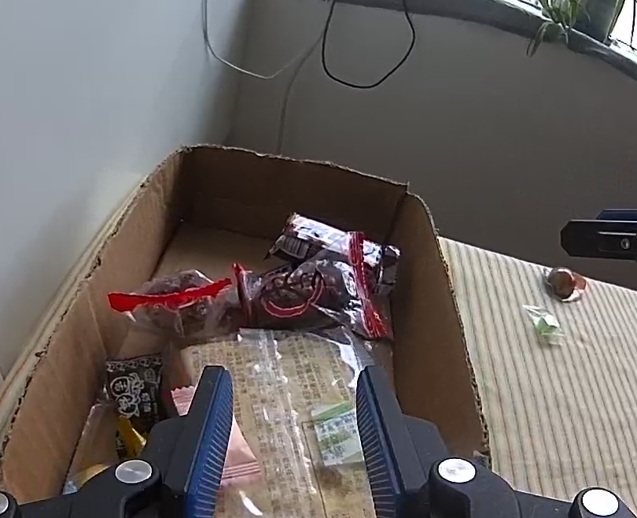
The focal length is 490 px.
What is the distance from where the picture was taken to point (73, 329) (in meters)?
0.183

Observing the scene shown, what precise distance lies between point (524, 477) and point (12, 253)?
30.1cm

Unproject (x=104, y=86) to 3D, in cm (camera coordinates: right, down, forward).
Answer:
(-13.7, -11.1, 27.6)

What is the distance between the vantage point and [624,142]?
0.708m

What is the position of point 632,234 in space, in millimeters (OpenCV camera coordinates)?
(147, -11, 192)

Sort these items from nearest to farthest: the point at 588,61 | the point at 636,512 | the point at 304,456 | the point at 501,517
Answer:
the point at 501,517, the point at 304,456, the point at 636,512, the point at 588,61

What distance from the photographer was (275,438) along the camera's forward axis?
0.180 m

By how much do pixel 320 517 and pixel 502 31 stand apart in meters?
0.704

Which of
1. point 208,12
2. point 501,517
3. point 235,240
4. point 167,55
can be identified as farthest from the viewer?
point 208,12

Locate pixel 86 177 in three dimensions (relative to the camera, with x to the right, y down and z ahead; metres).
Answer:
(-0.151, -0.053, 0.288)

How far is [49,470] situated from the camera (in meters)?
0.156

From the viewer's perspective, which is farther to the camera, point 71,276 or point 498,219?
point 498,219

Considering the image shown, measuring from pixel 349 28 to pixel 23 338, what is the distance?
613 millimetres

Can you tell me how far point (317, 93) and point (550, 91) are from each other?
377 mm

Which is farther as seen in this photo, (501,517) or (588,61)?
(588,61)

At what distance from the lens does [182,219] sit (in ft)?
1.101

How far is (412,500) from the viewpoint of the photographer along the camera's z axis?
74 mm

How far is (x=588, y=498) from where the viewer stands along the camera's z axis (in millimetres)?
67

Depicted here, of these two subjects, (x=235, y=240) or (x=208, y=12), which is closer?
(x=235, y=240)

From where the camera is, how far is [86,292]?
0.194 m

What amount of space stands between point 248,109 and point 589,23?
58.1cm

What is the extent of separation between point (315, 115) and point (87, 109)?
0.512m

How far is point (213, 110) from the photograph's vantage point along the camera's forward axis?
1.991 ft
